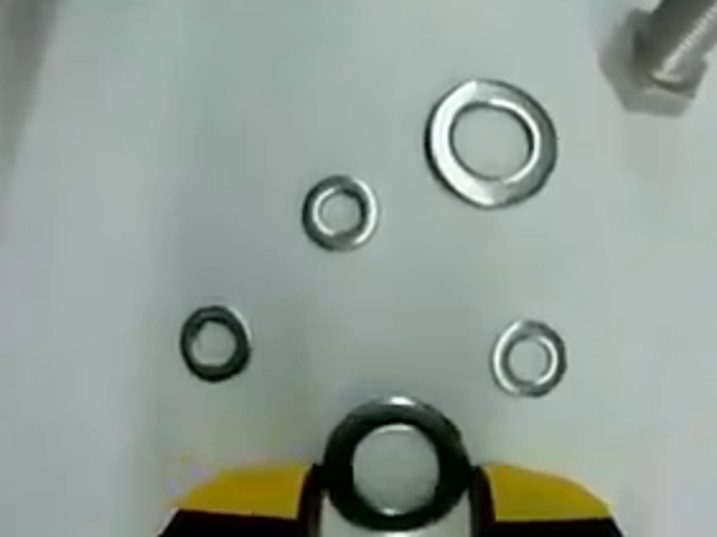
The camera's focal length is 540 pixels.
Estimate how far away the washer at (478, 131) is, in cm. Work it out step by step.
Real span ~ 3.6 cm
Endpoints: (444, 97), (536, 189)
Span in pixels = sqrt((536 - 444)**2 + (189 - 97)**2) = 130 px
Distance = focal length * real span / span in pixels = 540 * 3.6 / 130 = 15.0 cm
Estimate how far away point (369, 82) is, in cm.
14.8
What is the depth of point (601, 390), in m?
0.127
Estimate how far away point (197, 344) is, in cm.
13.3
